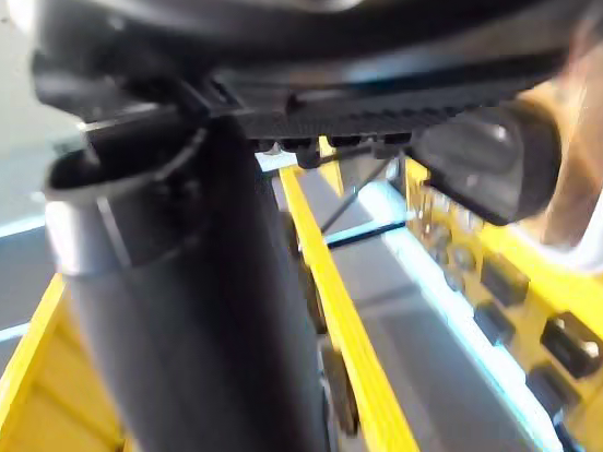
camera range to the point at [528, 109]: 294 millimetres
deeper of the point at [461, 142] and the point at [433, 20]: the point at [461, 142]
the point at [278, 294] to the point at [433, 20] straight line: 53 millimetres
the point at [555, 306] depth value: 765 millimetres
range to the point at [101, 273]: 43 millimetres
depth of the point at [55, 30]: 51 millimetres
